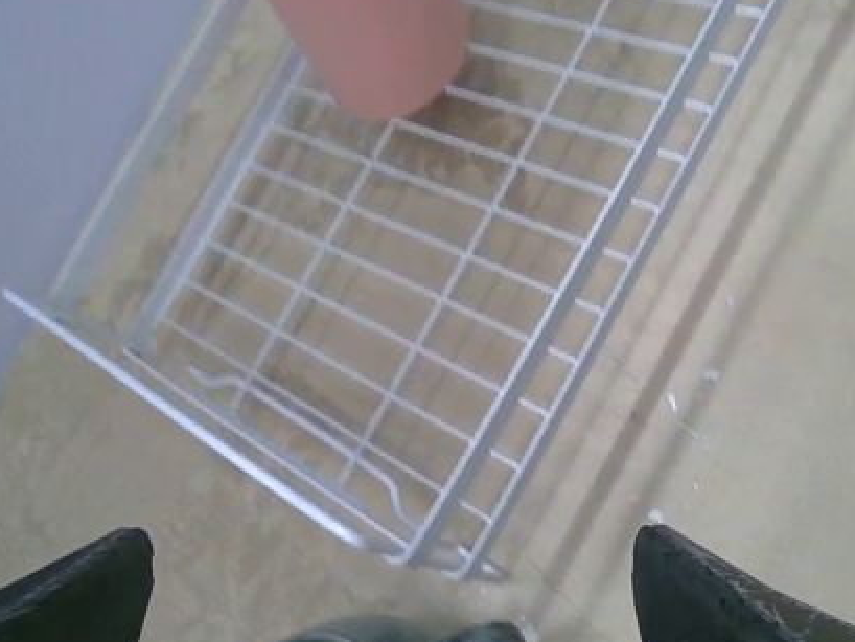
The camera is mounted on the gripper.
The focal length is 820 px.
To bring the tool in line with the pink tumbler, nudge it left.
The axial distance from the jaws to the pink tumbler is 31.8 cm.
